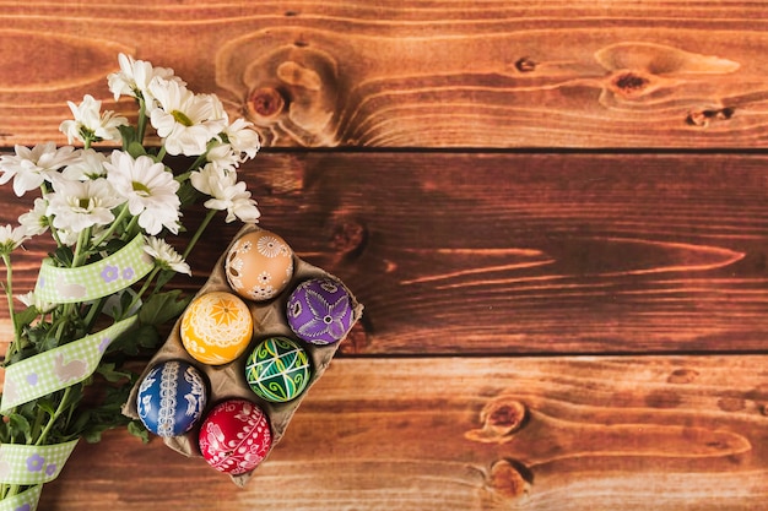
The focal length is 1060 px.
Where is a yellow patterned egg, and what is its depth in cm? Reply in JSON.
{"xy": [216, 327], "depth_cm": 65.6}
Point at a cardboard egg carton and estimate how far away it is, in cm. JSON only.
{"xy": [236, 370], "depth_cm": 68.5}
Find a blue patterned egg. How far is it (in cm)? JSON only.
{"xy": [172, 398], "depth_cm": 64.8}
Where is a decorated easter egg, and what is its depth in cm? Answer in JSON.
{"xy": [234, 436], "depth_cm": 65.4}
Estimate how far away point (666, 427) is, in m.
0.751
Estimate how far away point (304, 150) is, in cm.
73.6
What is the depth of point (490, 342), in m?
0.744
